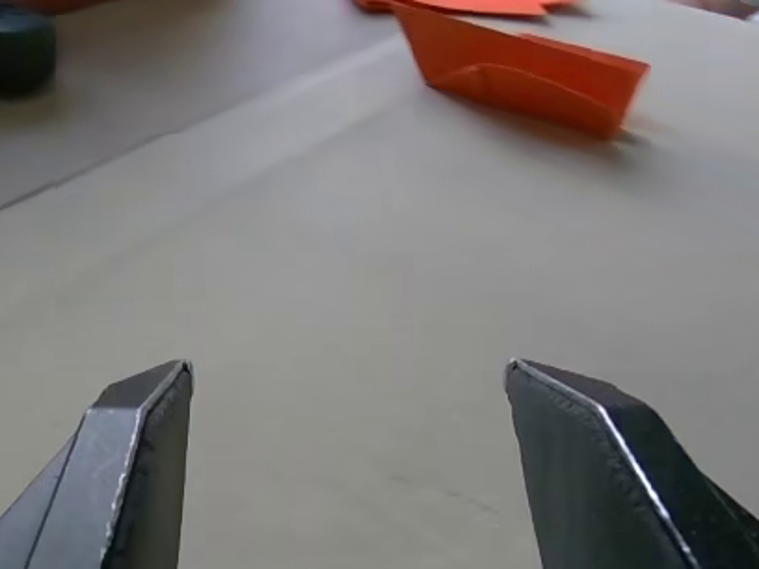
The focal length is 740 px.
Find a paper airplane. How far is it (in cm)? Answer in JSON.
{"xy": [518, 67], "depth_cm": 38.2}
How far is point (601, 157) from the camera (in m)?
0.369
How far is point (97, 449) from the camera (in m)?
0.072
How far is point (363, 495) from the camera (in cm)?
20.0
